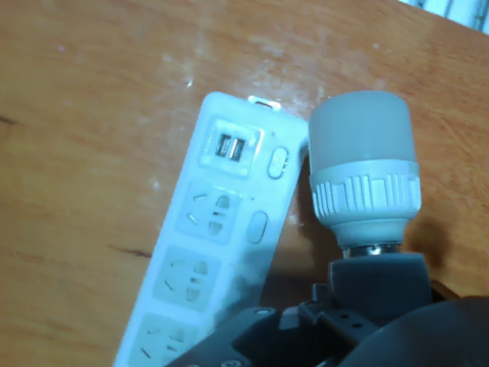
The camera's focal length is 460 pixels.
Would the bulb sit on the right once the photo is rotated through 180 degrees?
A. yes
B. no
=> B. no
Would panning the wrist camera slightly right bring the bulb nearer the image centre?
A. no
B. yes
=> B. yes
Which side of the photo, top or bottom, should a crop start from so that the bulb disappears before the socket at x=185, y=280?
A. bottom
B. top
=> B. top
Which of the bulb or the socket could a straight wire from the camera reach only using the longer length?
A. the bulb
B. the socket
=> B. the socket
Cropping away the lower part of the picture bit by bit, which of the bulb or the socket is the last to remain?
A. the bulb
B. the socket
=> A. the bulb
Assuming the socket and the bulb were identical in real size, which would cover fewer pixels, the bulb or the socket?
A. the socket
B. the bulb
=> A. the socket
